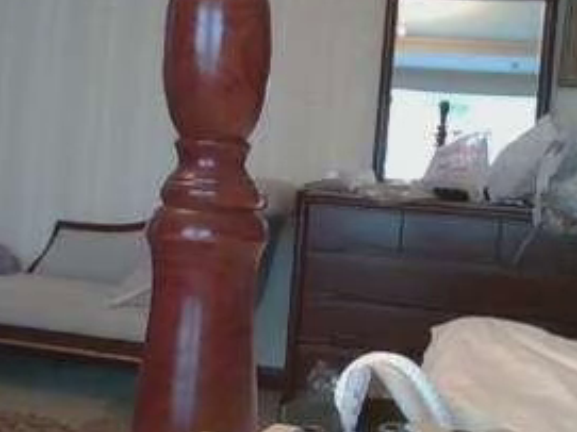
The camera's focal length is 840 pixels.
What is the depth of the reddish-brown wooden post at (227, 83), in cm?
59.6
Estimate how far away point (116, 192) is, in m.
3.79
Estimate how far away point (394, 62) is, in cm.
349.3
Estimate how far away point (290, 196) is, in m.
3.12
